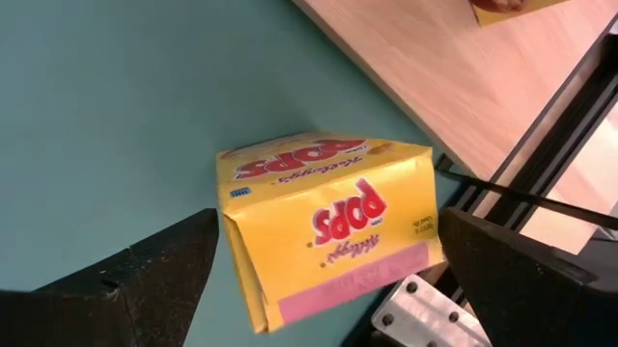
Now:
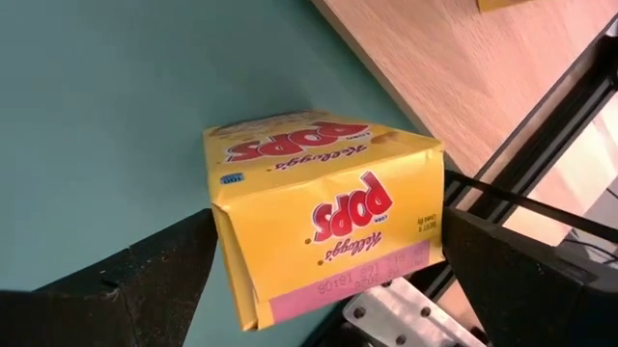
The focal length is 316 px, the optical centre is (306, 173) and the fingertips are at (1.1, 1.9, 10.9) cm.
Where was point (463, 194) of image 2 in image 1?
[481, 198]
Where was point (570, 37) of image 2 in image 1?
[572, 39]
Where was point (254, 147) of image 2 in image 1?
[261, 166]
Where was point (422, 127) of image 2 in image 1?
[436, 138]
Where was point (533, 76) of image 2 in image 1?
[539, 80]
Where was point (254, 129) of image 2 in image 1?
[261, 150]
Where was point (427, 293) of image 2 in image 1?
[453, 298]
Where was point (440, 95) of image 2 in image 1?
[451, 107]
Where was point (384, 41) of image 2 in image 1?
[393, 62]
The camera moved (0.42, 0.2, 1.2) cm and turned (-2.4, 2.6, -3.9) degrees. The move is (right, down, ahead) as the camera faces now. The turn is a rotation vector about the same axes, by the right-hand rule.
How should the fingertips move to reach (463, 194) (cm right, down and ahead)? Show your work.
Same point in image 1: (481, 198)
Lens distortion: small
Without the rotation = (481, 198) rotated by (2.4, -2.6, 3.9) degrees = (461, 195)
Parallax in x = 461 − 463 = -2 px, too small to triangulate
Estimated depth ≈ 25.6 cm
Right of the camera = (x − centre x) × depth / focal length = (463 − 306) × 25.6 / 316 = 12.7 cm
Down from the camera = (y − centre y) × depth / focal length = (194 − 173) × 25.6 / 316 = 1.7 cm
From the fingertips = (right, down, depth) − fingertips = (12.7, 1.7, 25.6) − (1.1, 1.9, 10.9) = (11.6, -0.2, 14.7) cm
Between the fingers? no
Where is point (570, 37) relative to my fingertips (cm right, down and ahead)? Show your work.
Same point in image 1: (572, 39)
Lens distortion: small
Without the rotation = (572, 39) rotated by (2.4, -2.6, 3.9) degrees = (561, 46)
Parallax in x = 561 − 570 = -9 px, too small to triangulate
Estimated depth ≈ 20.4 cm
Right of the camera ≈ 17.3 cm
Down from the camera ≈ -9.0 cm
From the fingertips = (right, down, depth) − fingertips = (17.3, -9.0, 20.4) − (1.1, 1.9, 10.9) = (16.2, -10.9, 9.5) cm
Between the fingers? no
